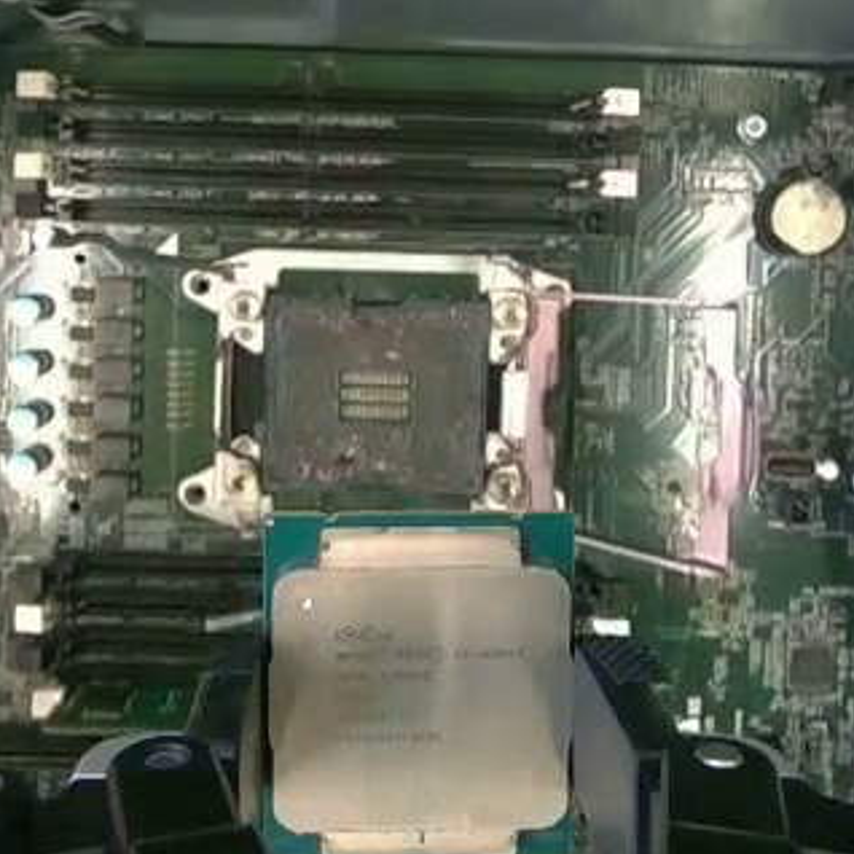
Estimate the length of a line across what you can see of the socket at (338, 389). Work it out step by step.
Actual span ≈ 8.8 cm
Endpoints: (214, 388), (550, 392)
Span in the image = √((550 − 214)² + (392 − 388)²) = 336 px
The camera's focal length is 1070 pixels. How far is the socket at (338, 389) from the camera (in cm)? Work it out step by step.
Depth = focal length × actual span / span in the image = 1070 × 8.8 / 336 = 28.0 cm
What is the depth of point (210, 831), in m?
0.095
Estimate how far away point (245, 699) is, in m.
0.132
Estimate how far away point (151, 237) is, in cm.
28.4
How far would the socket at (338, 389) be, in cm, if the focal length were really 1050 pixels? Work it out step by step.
Depth = focal length × actual span / span in the image = 1050 × 8.8 / 336 = 27.5 cm
